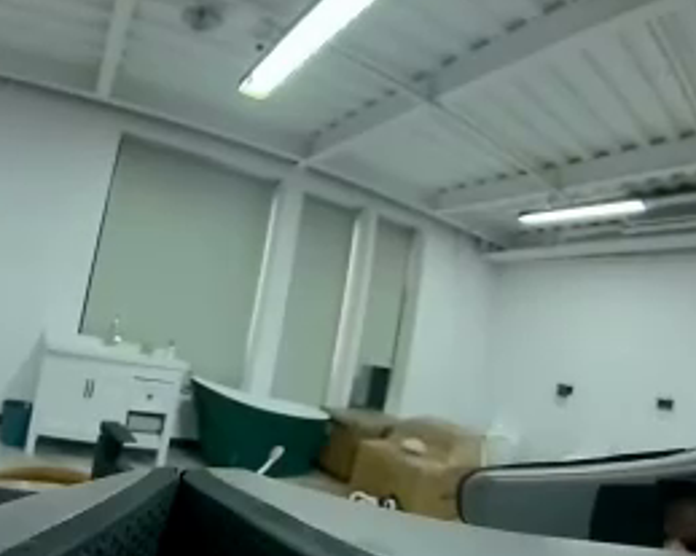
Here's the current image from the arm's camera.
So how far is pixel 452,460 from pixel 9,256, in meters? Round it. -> ~3.5 metres.
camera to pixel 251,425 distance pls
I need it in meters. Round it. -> ~2.7 metres.
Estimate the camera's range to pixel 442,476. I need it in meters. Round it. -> ~2.7 metres.
